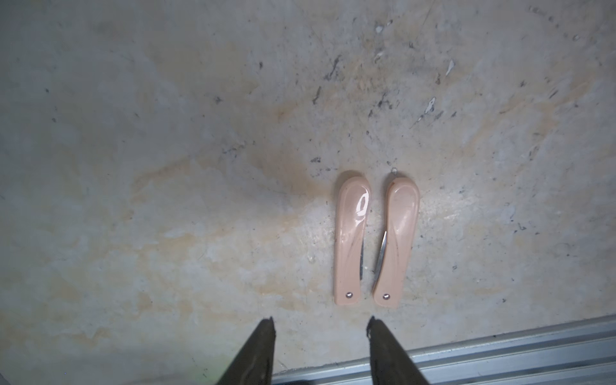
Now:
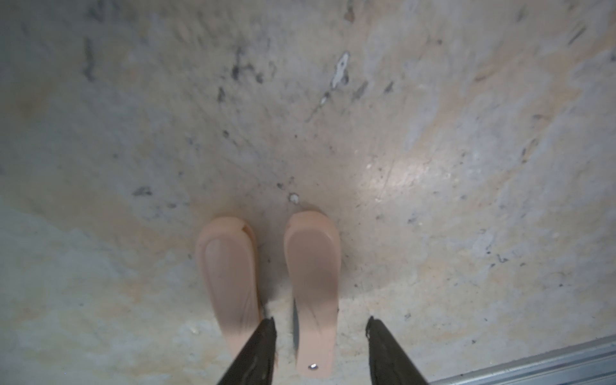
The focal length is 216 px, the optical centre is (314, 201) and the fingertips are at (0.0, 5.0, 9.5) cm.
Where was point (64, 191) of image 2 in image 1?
[278, 156]
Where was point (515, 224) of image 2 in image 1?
[528, 201]
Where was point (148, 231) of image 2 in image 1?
[310, 184]
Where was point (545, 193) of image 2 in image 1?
[547, 181]
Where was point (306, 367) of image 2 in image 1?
[381, 296]
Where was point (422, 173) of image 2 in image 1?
[469, 161]
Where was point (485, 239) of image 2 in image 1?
[509, 210]
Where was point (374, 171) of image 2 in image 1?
[442, 158]
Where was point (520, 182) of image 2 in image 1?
[530, 172]
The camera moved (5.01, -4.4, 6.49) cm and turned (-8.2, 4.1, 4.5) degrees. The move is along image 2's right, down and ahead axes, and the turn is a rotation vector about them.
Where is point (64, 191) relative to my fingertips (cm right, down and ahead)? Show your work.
Match in image 1: (278, 156)
Lens distortion: small
Without the rotation = (278, 156) rotated by (8.2, -4.1, -4.5) degrees = (255, 125)
Disparity in x = 255 - 64 = 191 px
Pixels from centre = 255 - 314 = -59 px
Depth = (focal length * move right - pixels from centre * move ahead) / disparity = (216 * 5.01 - (-59) * 6.49) / 191 = (1082.16 - (-382.91)) / 191 = 1465.07 / 191 = 7.7 cm
Right of the camera = (x - centre x) * depth / focal length = (64 - 314) * 7.7 / 216 = -8.9 cm
Down from the camera = (y - centre y) * depth / focal length = (191 - 201) * 7.7 / 216 = -0.4 cm
Offset = (right, down, depth) - fingertips = (-8.9, -0.4, 7.7) - (0.0, 5.0, 9.5) = (-8.9, -5.4, -1.8) cm
Between the fingers? no
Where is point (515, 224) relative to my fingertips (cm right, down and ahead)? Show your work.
Match in image 1: (528, 201)
Lens distortion: small
Without the rotation = (528, 201) rotated by (8.2, -4.1, -4.5) degrees = (500, 155)
Disparity in y = 155 - 224 = -69 px
Pixels from centre = 155 - 201 = -46 px
Depth = (focal length * move down - pixels from centre * move ahead) / disparity = (216 * (-4.4) - (-46) * 6.49) / (-69) = (-950.4 - (-298.54)) / (-69) = -651.86 / (-69) = 9.4 cm
Right of the camera = (x - centre x) * depth / focal length = (515 - 314) * 9.4 / 216 = 8.7 cm
Down from the camera = (y - centre y) * depth / focal length = (224 - 201) * 9.4 / 216 = 1.0 cm
Offset = (right, down, depth) - fingertips = (8.7, 1.0, 9.4) - (0.0, 5.0, 9.5) = (8.7, -4.0, -0.1) cm
Between the fingers? no
